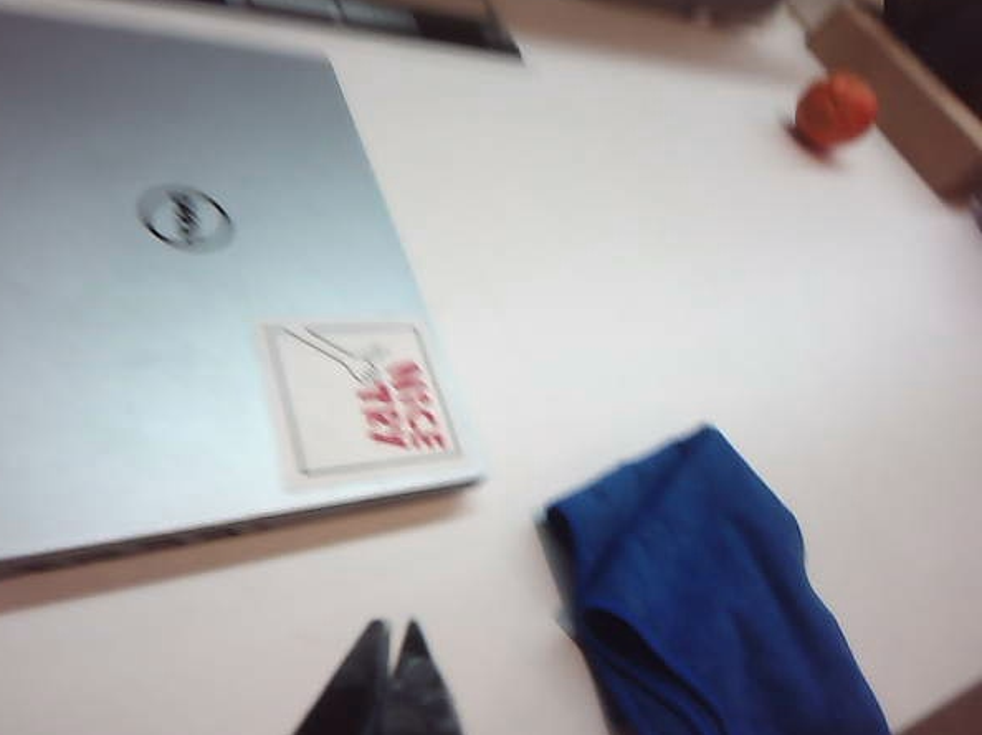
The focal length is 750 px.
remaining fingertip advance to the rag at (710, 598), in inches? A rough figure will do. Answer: 8
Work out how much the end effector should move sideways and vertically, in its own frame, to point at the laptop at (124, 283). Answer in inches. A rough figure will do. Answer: 6 to the left, then 2 down
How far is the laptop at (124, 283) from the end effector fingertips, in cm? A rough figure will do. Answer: 29
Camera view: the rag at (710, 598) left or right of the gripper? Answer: right
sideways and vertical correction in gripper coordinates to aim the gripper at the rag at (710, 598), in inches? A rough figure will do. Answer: 5 to the right, then 8 down
